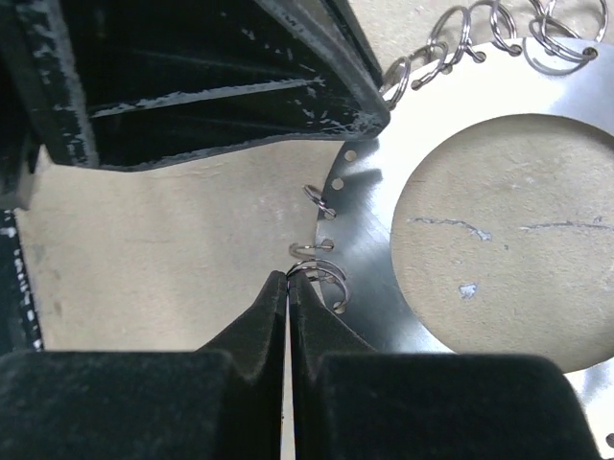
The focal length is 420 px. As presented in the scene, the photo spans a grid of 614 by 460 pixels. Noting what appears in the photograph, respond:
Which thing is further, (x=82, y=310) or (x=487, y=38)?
(x=82, y=310)

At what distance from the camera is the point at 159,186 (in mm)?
207

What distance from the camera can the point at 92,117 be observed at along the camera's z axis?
0.260ft

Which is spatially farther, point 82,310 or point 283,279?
point 82,310

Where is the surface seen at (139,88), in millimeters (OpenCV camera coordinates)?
(-33, -28, 81)

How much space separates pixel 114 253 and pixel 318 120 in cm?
15.6

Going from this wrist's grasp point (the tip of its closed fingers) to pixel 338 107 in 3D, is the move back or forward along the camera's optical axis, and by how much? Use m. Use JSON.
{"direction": "back", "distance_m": 0.044}

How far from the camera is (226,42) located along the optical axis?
0.08 m

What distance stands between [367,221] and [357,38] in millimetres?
76

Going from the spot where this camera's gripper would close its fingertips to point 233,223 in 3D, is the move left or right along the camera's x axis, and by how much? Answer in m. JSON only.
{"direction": "left", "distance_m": 0.027}

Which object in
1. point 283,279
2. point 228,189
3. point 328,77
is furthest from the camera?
point 228,189

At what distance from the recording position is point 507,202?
0.500ft

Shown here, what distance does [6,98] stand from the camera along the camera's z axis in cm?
7.9

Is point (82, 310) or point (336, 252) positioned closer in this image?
point (336, 252)

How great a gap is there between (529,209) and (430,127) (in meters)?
0.05

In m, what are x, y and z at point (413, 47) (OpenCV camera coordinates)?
(0.042, -0.071, 0.164)

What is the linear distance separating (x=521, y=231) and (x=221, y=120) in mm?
112

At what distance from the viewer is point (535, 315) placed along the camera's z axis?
149mm

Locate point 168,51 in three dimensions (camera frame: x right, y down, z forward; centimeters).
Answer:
(-2.8, -3.6, 8.2)

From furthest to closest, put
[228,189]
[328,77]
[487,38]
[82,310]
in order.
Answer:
1. [82,310]
2. [228,189]
3. [487,38]
4. [328,77]

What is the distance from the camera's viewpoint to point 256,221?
18.8 centimetres

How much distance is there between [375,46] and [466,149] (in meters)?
0.06

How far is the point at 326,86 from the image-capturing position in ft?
0.32

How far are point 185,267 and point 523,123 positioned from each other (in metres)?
0.16

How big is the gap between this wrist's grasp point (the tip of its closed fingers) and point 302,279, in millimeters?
18

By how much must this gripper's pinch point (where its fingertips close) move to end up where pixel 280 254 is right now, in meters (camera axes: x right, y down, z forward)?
(-0.005, -0.007, 0.034)

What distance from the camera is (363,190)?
0.17 metres
